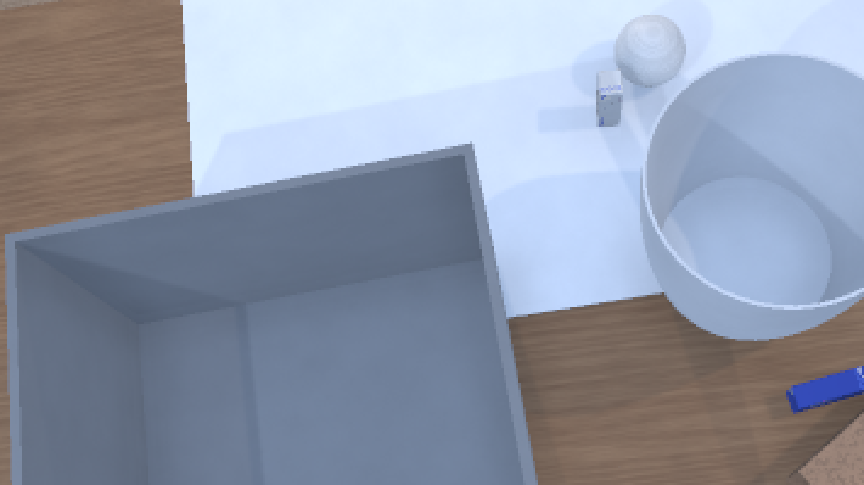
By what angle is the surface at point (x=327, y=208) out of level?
About 90°
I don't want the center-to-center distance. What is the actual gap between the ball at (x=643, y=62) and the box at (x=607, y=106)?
About 1.1 cm
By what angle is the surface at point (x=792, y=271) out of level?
About 0°
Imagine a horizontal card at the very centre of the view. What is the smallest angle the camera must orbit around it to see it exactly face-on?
About 22°
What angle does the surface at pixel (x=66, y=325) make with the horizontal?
About 90°
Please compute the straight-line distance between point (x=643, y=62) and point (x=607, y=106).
About 4.4 cm
